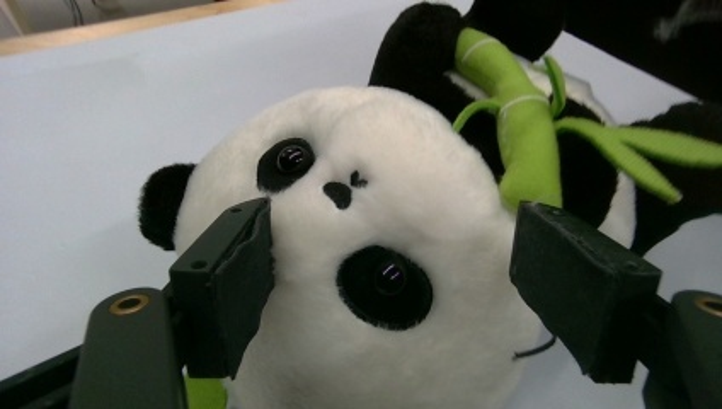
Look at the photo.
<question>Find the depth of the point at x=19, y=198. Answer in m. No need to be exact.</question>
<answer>The depth is 0.20 m.</answer>
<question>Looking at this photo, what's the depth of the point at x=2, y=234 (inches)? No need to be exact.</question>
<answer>About 7 in from the camera.</answer>
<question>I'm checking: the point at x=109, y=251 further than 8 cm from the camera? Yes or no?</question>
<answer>Yes.</answer>
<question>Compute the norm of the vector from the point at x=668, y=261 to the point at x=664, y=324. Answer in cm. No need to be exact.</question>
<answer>roughly 26 cm</answer>
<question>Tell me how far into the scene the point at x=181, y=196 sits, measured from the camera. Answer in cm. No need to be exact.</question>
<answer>About 14 cm.</answer>
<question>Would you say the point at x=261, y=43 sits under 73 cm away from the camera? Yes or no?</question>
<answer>Yes.</answer>
